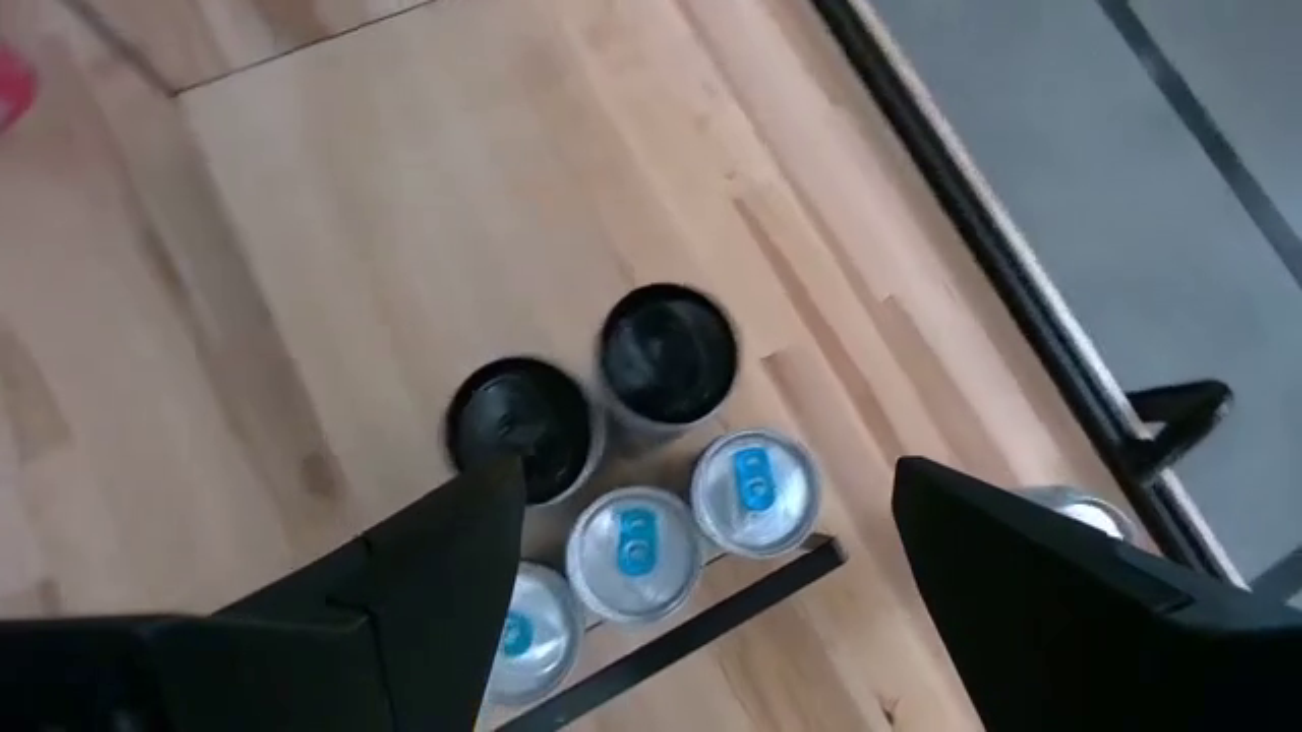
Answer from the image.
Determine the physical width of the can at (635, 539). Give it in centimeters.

5.1

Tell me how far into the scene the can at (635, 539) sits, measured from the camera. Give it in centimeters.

25.3

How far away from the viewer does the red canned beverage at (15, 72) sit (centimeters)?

42.1

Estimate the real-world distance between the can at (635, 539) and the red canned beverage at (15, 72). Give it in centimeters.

50.8

